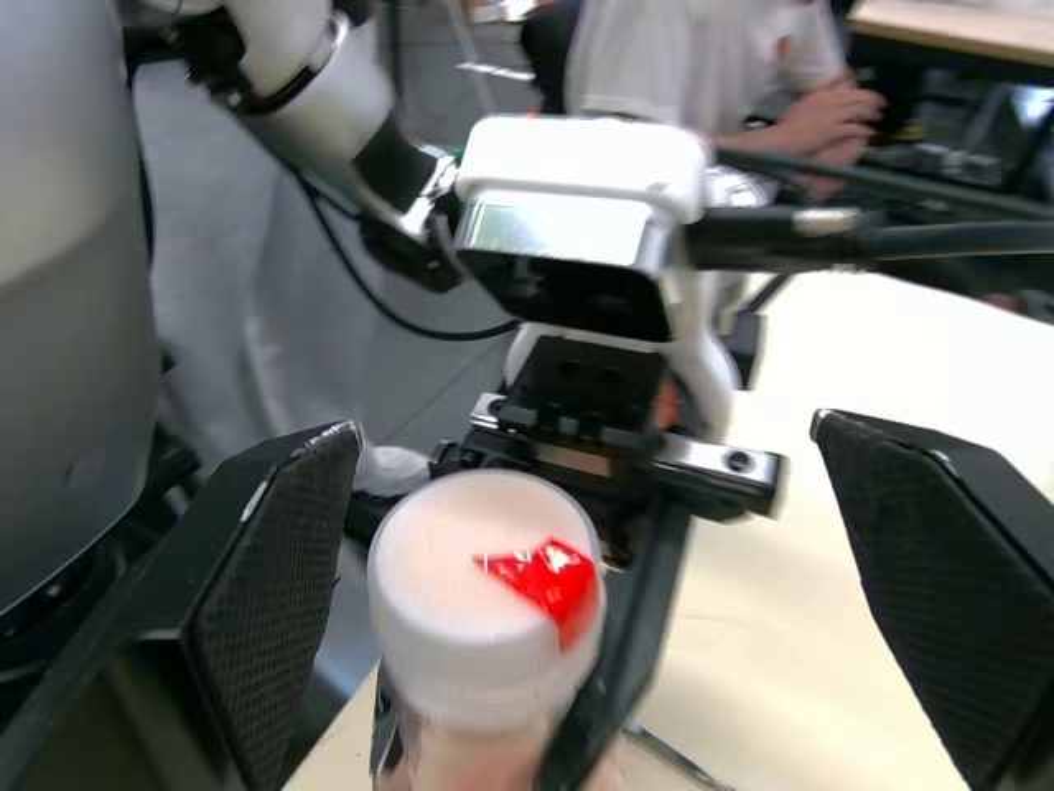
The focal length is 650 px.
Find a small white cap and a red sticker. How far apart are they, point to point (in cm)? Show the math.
Small white cap: pixel (473, 658), depth ≈ 9.0 cm
Red sticker: pixel (550, 575), depth ≈ 9.8 cm
Offset across the image ≈ 1.5 cm
Depth offset = 9.8 - 9.0 = 0.8 cm
Total distance = √(offset across the image² + depth offset²) = √(1.5² + 0.8²) = 1.7 cm
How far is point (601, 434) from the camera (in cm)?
14.7
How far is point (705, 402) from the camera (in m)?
0.176
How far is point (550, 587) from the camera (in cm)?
9.7
